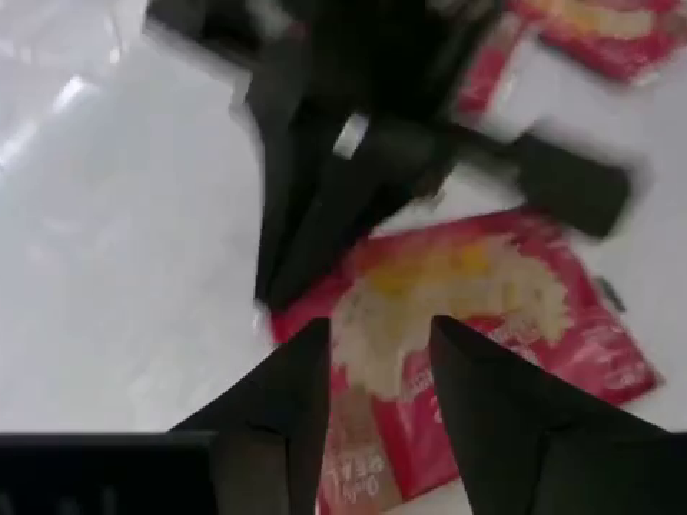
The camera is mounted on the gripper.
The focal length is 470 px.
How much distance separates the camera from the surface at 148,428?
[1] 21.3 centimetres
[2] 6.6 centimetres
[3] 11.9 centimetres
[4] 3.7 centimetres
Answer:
[1] 21.3 centimetres
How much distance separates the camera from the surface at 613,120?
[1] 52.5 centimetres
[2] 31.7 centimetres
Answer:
[2] 31.7 centimetres
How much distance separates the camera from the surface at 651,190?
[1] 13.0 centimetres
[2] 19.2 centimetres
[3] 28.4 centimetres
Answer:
[3] 28.4 centimetres
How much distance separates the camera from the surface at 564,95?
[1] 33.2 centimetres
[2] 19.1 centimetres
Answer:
[1] 33.2 centimetres
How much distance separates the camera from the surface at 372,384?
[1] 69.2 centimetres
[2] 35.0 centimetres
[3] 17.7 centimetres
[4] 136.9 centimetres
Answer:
[3] 17.7 centimetres
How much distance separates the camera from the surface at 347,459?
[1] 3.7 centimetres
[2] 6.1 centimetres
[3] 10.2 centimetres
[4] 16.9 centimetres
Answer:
[4] 16.9 centimetres
